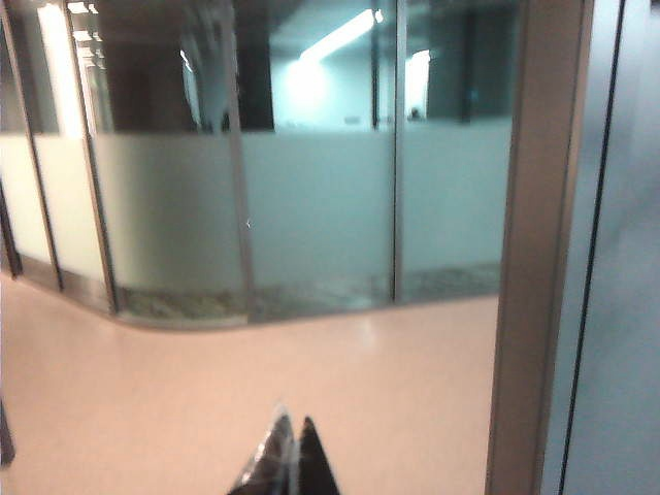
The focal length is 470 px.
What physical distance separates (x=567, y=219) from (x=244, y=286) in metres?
2.585

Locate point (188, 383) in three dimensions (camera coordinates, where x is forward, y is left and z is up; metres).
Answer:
(2.176, 0.697, -0.623)

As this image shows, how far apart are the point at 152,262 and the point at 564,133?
2754 millimetres

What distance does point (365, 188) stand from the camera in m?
2.849

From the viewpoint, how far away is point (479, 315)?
2.868 metres

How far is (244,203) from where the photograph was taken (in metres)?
2.714

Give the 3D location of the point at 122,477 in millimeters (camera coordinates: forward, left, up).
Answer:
(1607, 740, -784)

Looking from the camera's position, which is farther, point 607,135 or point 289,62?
point 289,62

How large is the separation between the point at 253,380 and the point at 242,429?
14.40 inches

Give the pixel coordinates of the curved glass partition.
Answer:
(310, 222)

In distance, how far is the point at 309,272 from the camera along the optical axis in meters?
2.902

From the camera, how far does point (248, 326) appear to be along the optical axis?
2.762 m

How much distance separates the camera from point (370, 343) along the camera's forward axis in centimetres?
251.8

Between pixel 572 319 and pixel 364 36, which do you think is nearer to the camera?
pixel 572 319

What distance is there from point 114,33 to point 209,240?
1203mm

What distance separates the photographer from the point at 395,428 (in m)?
1.841

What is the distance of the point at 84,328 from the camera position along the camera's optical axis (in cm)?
278.0

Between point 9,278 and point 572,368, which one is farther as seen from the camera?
point 9,278
